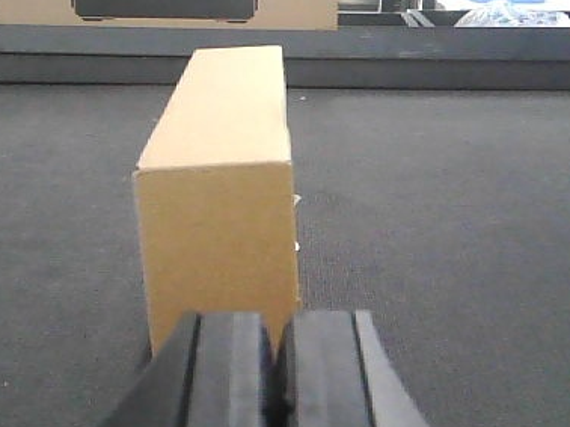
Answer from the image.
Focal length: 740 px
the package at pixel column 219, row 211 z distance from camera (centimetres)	31
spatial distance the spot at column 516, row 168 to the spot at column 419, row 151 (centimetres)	9
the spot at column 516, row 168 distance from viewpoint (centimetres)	70
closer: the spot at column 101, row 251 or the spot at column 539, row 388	spot at column 539, row 388
